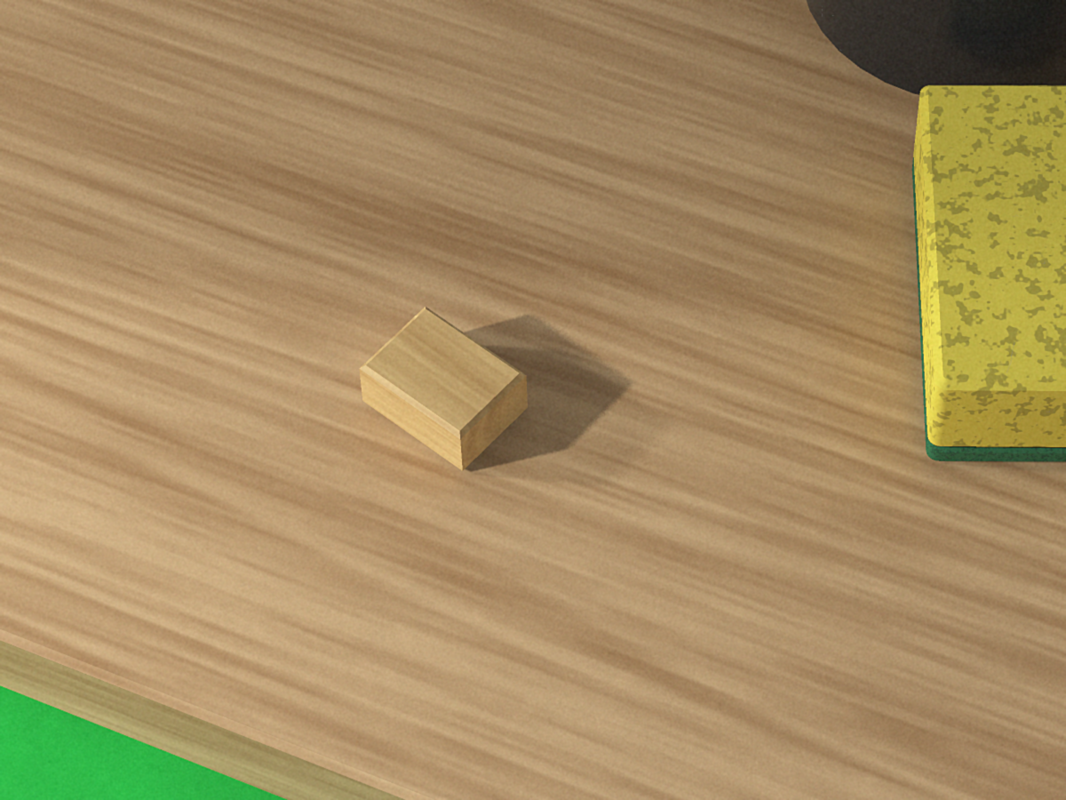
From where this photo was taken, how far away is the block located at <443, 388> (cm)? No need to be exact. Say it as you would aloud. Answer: Ninety-three centimetres
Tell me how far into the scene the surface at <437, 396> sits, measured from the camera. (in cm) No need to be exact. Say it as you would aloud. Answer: Ninety-two centimetres
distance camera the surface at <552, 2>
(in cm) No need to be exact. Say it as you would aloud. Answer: One hundred two centimetres
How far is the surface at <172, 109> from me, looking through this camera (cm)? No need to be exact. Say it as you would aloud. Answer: One hundred centimetres
